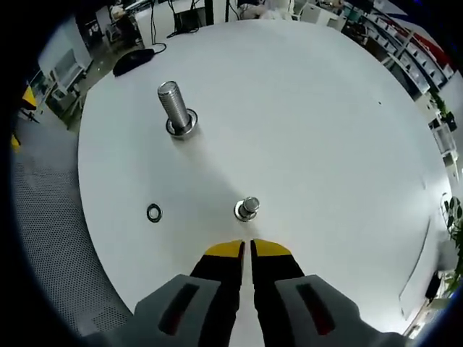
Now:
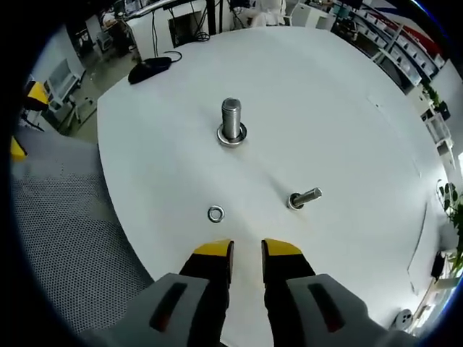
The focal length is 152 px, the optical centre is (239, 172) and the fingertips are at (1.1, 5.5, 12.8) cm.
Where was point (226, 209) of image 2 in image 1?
[164, 209]
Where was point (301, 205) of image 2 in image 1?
[252, 215]
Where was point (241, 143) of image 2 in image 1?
[192, 135]
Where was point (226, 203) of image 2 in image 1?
[166, 203]
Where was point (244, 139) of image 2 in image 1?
[193, 129]
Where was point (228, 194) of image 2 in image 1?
[169, 192]
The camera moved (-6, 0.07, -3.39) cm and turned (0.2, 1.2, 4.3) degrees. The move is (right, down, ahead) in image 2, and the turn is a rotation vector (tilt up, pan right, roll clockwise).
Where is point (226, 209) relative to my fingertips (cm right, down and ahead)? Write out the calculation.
In image 1: (164, 209)
Lens distortion: too large to triangulate
Estimated depth ≈ 17.0 cm
Right of the camera ≈ -1.6 cm
Down from the camera ≈ 4.3 cm
Offset = (right, down, depth) - fingertips = (-1.6, 4.3, 17.0) - (1.1, 5.5, 12.8) = (-2.7, -1.2, 4.2) cm
Between the fingers? no
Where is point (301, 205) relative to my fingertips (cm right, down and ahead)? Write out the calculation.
In image 1: (252, 215)
Lens distortion: too large to triangulate
Estimated depth ≈ 16.6 cm
Right of the camera ≈ 7.3 cm
Down from the camera ≈ 3.9 cm
Offset = (right, down, depth) - fingertips = (7.3, 3.9, 16.6) - (1.1, 5.5, 12.8) = (6.2, -1.6, 3.8) cm
Between the fingers? no
